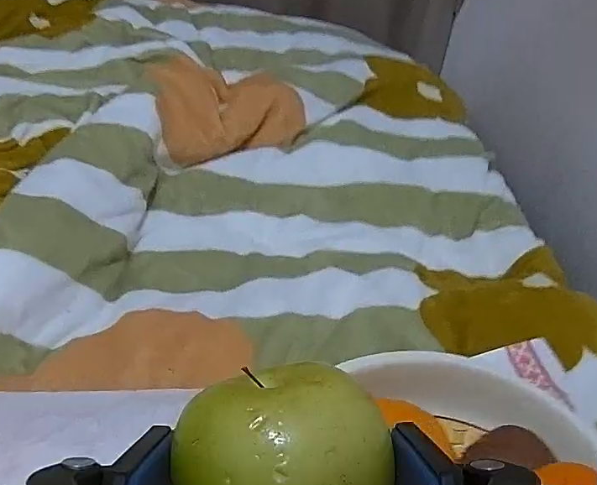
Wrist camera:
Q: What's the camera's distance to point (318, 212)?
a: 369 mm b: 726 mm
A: b
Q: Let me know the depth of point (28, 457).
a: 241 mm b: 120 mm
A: a
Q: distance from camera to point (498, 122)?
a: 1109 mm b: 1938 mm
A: a
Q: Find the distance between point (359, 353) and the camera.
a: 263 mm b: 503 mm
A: b
